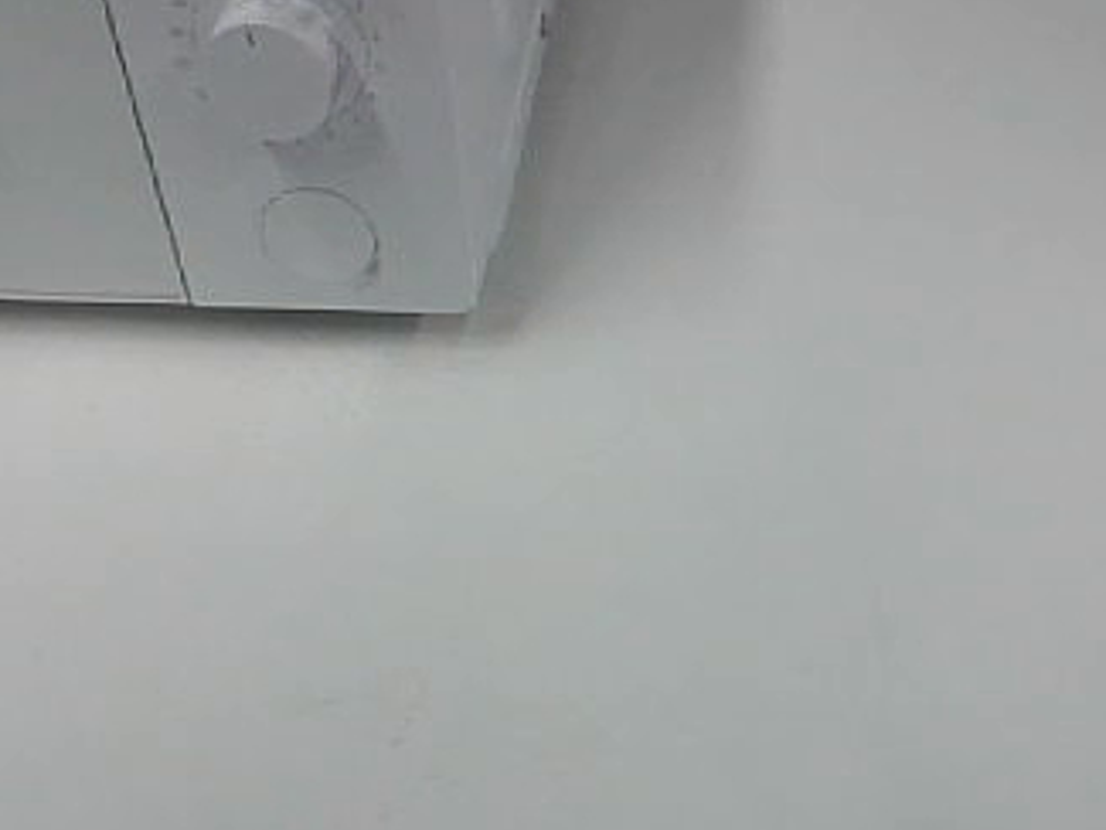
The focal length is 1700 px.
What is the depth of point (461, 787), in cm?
42.0
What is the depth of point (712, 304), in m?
0.539
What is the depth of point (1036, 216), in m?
0.564
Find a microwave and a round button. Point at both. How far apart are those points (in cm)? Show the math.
Microwave: at (39, 49), depth: about 46.0 cm
Round button: at (318, 236), depth: about 49.7 cm
Difference across the image: about 8.2 cm
Depth difference = 49.7 - 46.0 = 3.7 cm
Straight-line distance = sqrt(difference across the image^2 + depth difference^2) = sqrt(8.2^2 + 3.7^2) = 9.0 cm
